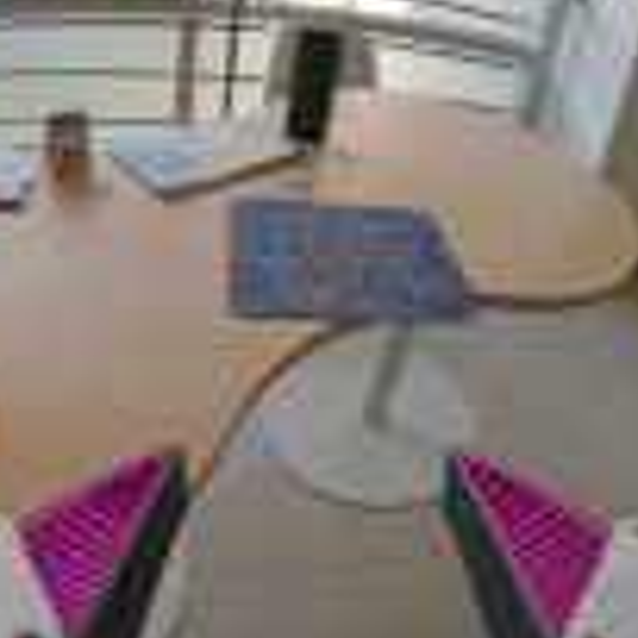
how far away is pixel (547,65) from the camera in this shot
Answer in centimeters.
The depth of pixel (547,65) is 209.4 centimeters.
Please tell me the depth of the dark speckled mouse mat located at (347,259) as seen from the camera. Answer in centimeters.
The z-distance from the camera to the dark speckled mouse mat located at (347,259) is 69.4 centimeters.
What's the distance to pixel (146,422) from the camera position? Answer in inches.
The camera sees pixel (146,422) at a depth of 18.3 inches.
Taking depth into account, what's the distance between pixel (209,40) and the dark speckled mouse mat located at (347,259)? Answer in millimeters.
Between pixel (209,40) and the dark speckled mouse mat located at (347,259), the distance is 1619 millimeters.
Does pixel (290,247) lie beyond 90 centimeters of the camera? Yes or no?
No.
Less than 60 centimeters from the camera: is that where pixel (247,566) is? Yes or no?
No.
